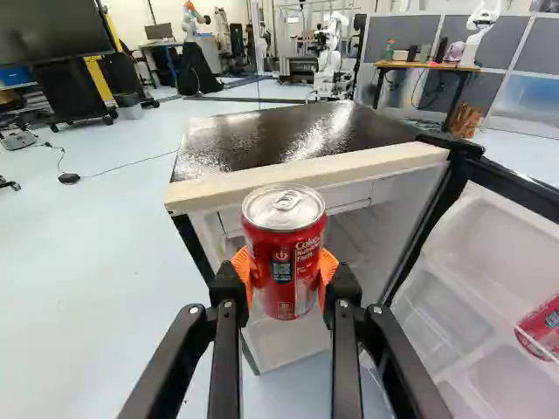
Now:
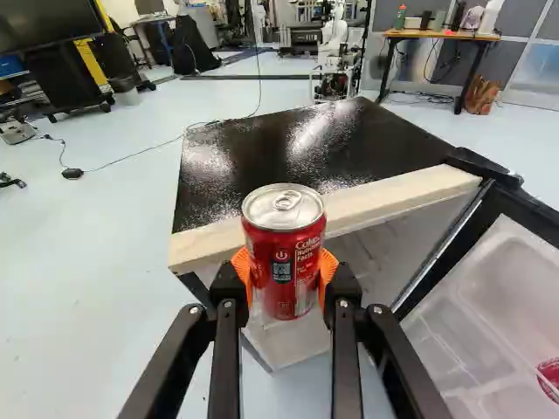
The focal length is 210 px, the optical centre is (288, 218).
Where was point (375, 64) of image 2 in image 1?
[366, 91]
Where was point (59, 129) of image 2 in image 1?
[60, 138]
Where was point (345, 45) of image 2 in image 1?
[339, 74]
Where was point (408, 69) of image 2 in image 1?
[396, 97]
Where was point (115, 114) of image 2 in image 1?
[117, 127]
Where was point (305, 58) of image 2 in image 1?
[302, 85]
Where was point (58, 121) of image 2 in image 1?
[59, 131]
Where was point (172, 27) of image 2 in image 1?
[179, 52]
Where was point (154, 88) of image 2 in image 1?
[157, 105]
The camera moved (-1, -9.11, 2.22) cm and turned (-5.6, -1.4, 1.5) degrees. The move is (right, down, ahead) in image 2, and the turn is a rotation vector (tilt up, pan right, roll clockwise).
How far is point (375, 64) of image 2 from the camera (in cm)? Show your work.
In image 1: (366, 91)
Lens distortion: small
Without the rotation = (366, 91) rotated by (5.6, 1.4, -1.5) degrees = (374, 57)
Shift in y = 57 - 64 = -7 px, too small to triangulate
Depth by eye ≈ 291.9 cm
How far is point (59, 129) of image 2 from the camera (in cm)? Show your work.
In image 1: (60, 138)
Lens distortion: too large to triangulate
Depth by eye ≈ 281.9 cm
